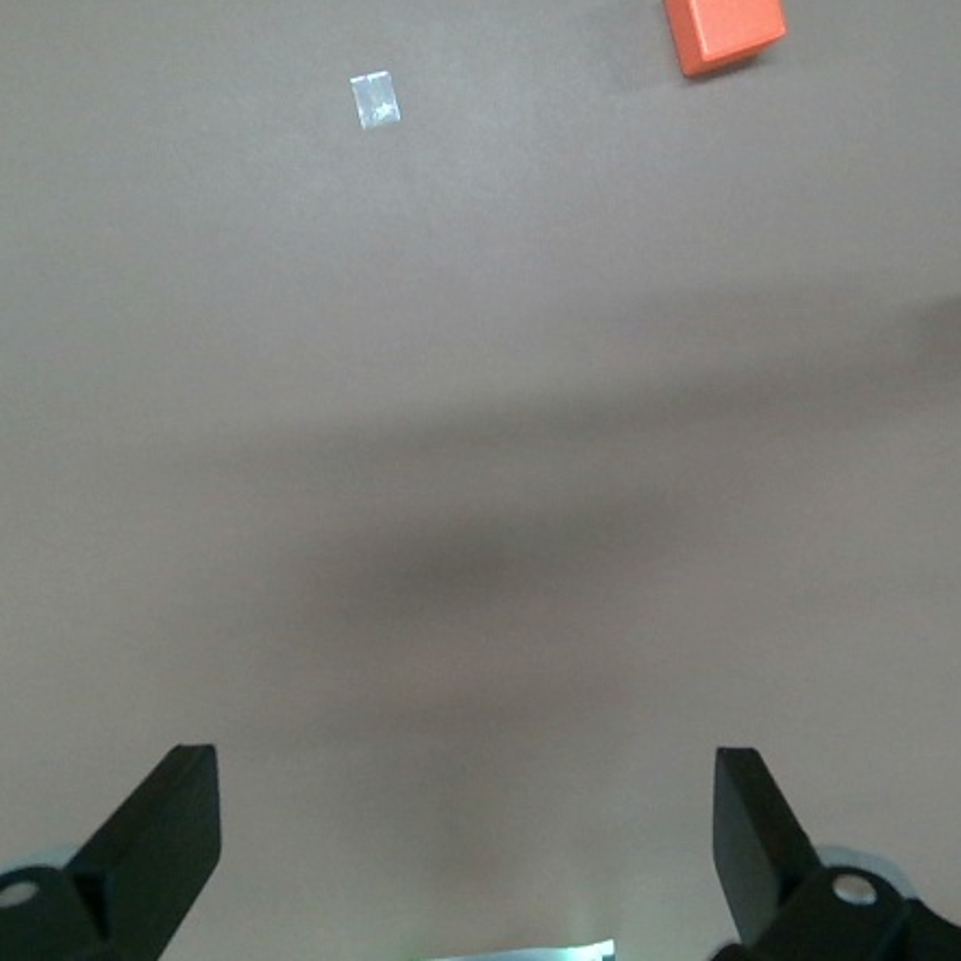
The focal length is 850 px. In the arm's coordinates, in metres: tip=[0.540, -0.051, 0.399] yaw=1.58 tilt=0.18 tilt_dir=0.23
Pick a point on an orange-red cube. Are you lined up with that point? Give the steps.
Orange-red cube: pixel (725, 14)
Where the gripper would land: (481, 382)
Gap right in the picture ≈ 0.142 m
Gap up in the picture ≈ 0.213 m
Picture right, in the arm's axes = (cos(yaw), sin(yaw)) = (cos(1.58), sin(1.58)) = (-0.009, 1.000)
Picture up, in the arm's axes = (-sin(yaw), cos(yaw)) = (-1.000, -0.009)
Move = gap right * picture right + gap up * picture up = 0.142 * (-0.009, 1.000) + 0.213 * (-1.000, -0.009) = (-0.214, 0.140) m
Target = tip + move = (0.540, -0.051) + (-0.214, 0.140) = (0.326, 0.089) m
Length of the move = sqrt((-0.214)^2 + 0.140^2) = 0.256 m
Lined up (within 0.02 m)? 0.256 >= 0.02, so no
